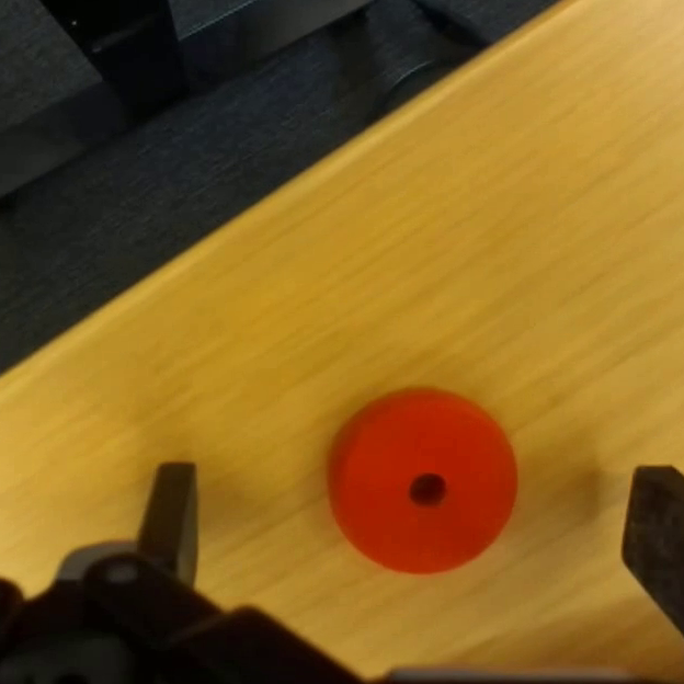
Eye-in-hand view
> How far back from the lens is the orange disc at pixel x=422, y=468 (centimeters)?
15.5 cm
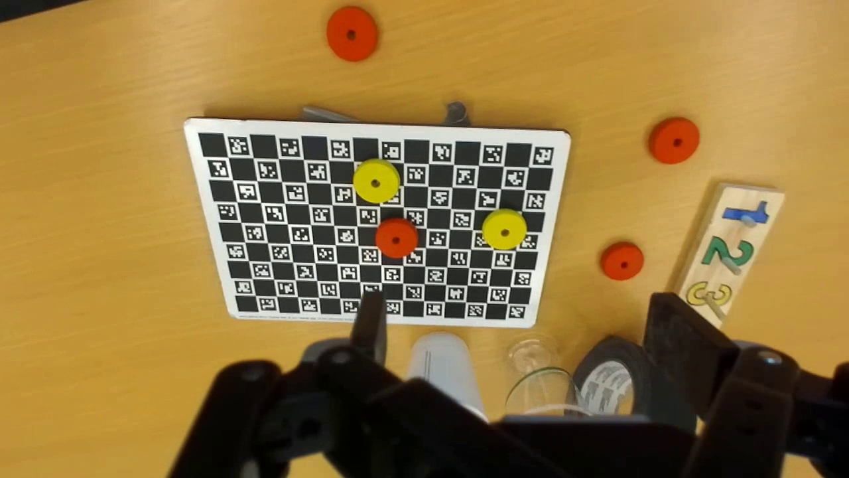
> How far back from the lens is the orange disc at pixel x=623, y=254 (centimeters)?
43.8 cm
